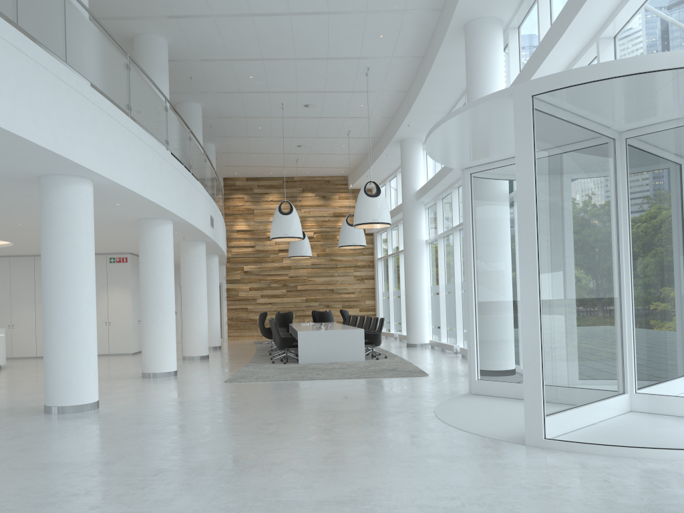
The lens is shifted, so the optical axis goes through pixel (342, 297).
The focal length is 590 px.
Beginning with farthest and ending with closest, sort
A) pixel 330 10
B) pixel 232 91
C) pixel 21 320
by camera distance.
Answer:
pixel 21 320
pixel 232 91
pixel 330 10

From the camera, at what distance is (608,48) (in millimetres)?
6685

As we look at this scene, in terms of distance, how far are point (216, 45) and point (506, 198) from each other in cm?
751

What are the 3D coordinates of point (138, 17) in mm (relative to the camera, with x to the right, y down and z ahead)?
(-3733, -5148, 10871)

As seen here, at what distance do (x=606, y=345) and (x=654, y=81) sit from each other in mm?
2122

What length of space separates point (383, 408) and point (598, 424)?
9.65 feet

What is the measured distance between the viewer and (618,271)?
15.7 feet

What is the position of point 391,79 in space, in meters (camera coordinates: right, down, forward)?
(1.20, -5.26, 14.26)

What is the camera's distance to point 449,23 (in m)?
10.4

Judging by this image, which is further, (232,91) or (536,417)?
(232,91)

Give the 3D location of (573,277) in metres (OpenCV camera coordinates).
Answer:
(1.93, -0.17, 4.95)

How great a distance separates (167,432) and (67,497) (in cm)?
213

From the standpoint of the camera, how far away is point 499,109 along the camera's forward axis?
18.8 feet

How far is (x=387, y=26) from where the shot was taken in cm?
1155

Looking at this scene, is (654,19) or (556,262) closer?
(556,262)

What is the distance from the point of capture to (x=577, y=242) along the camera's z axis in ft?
16.2

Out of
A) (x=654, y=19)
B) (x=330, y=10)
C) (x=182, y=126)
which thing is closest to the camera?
(x=654, y=19)

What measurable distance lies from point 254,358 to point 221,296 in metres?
9.77

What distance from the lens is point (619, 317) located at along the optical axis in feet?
15.6

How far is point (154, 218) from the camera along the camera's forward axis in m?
11.5

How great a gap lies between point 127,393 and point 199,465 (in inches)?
197

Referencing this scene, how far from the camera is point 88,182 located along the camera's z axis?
7933 millimetres
